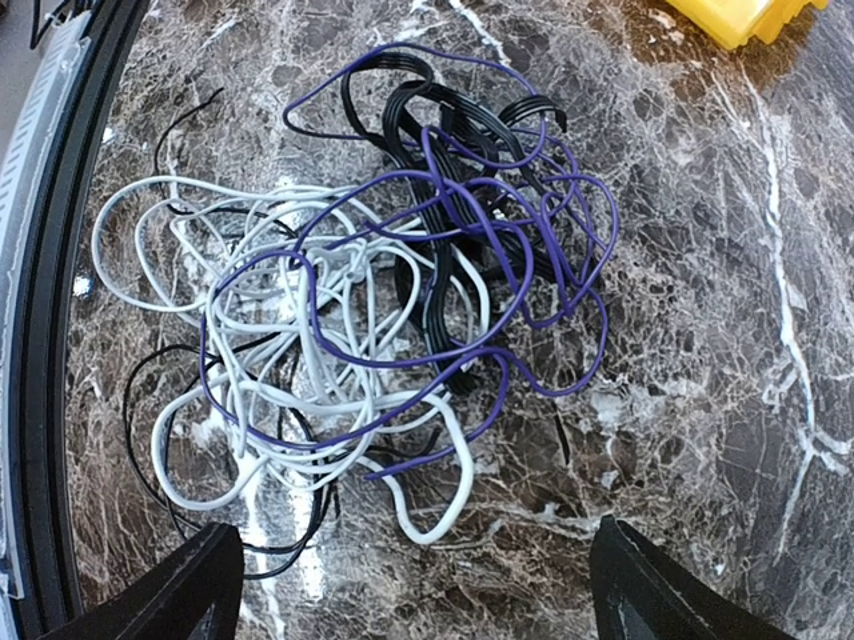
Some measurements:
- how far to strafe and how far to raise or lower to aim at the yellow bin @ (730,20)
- Shift 137 mm right and 147 mm up.
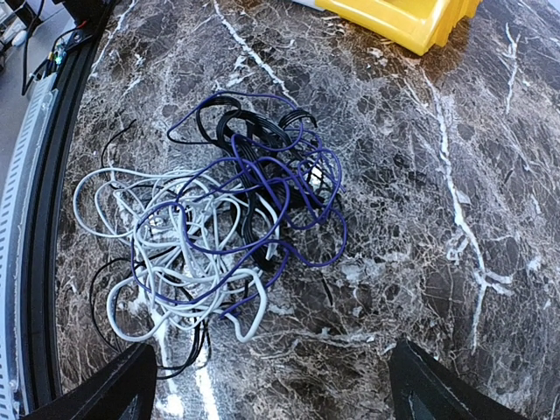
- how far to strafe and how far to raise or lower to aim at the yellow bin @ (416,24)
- Shift 117 mm right and 142 mm up.
